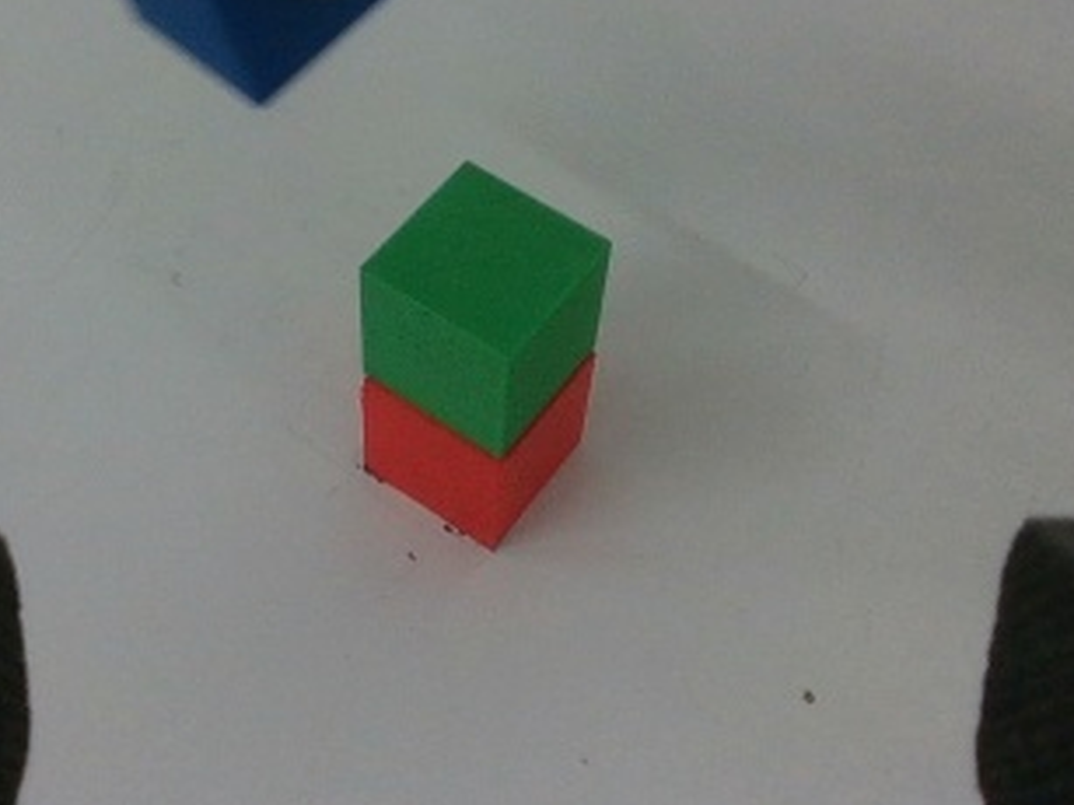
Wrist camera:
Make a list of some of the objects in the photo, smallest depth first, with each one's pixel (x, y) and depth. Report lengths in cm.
- green cube: [488, 299]; 41.0 cm
- red cube: [481, 495]; 45.9 cm

